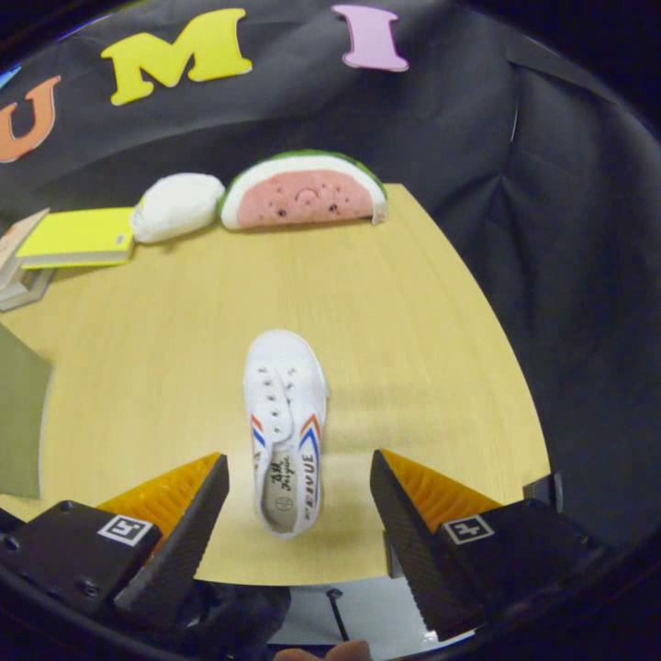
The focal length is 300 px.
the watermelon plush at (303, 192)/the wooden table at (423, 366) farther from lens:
watermelon plush
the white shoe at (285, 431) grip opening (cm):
5.9
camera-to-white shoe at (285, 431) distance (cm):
23.2
